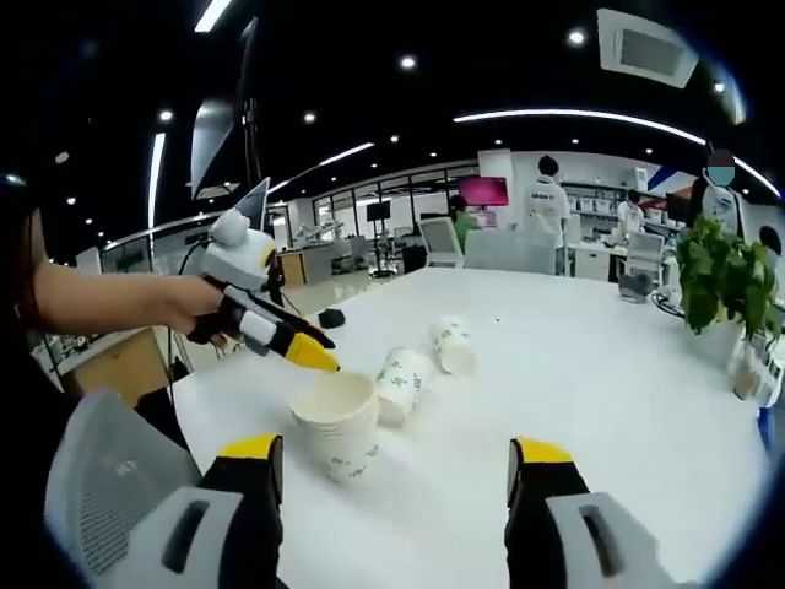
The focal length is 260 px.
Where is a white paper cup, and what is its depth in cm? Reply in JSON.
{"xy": [450, 342], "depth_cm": 38.3}
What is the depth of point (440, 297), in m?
0.790
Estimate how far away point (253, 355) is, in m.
0.530
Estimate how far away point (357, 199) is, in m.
5.345
